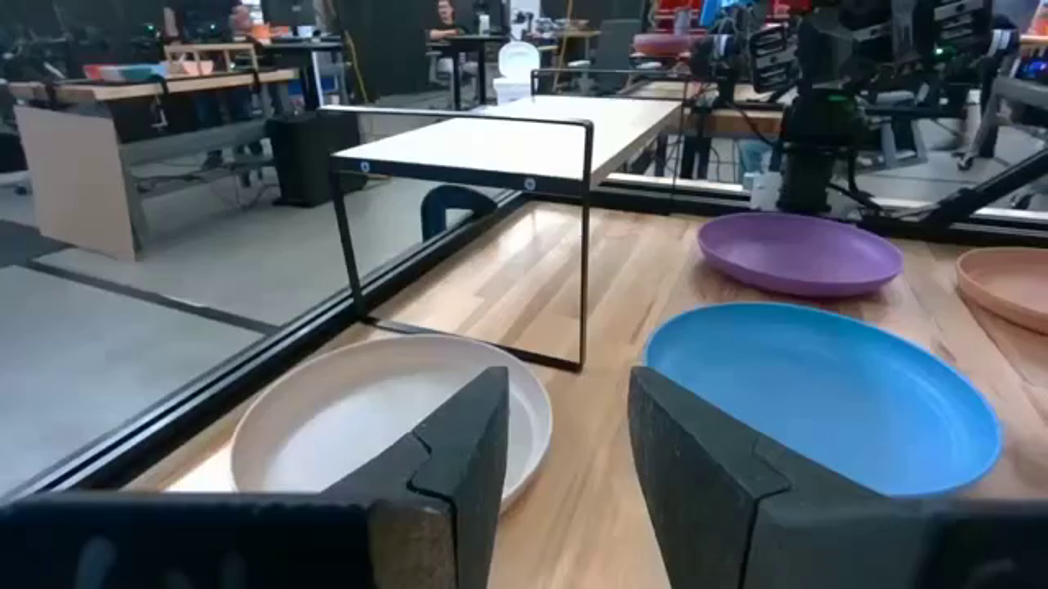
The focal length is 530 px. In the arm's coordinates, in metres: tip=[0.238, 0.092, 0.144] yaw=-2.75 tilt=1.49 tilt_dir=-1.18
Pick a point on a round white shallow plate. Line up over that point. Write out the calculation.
Round white shallow plate: pixel (333, 414)
Going straight down, the gripper lands: below the image
Offset right in the image ≈ -0.141 m
Offset up in the image ≈ 0.195 m
Image right, in the arm's axes = (cos(yaw), sin(yaw)) = (cos(-2.75), sin(-2.75)) = (-0.924, -0.382)
Image up, in the arm's axes = (-sin(yaw), cos(yaw)) = (0.382, -0.924)
Move = offset right · image right + offset up · image up = -0.141 · (-0.924, -0.382) + 0.195 · (0.382, -0.924) = (0.205, -0.126) m
Target = tip + move = (0.238, 0.092) + (0.205, -0.126) = (0.443, -0.034) m
Length of the move = √(0.205² + (-0.126)²) = 0.241 m
Lined up to begin with (within 0.02 m)? 0.241 ≥ 0.02, so no
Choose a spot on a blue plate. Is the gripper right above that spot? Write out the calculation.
Blue plate: pixel (835, 386)
Going straight down, the gripper lands: below the image
Offset right in the image ≈ 0.199 m
Offset up in the image ≈ 0.211 m
Image right, in the arm's axes = (cos(yaw), sin(yaw)) = (cos(-2.75), sin(-2.75)) = (-0.924, -0.382)
Image up, in the arm's axes = (-sin(yaw), cos(yaw)) = (0.382, -0.924)
Move = offset right · image right + offset up · image up = 0.199 · (-0.924, -0.382) + 0.211 · (0.382, -0.924) = (-0.103, -0.271) m
Target = tip + move = (0.238, 0.092) + (-0.103, -0.271) = (0.135, -0.179) m
Length of the move = √((-0.103)² + (-0.271)²) = 0.290 m
Lined up (within 0.02 m)? 0.290 ≥ 0.02, so no
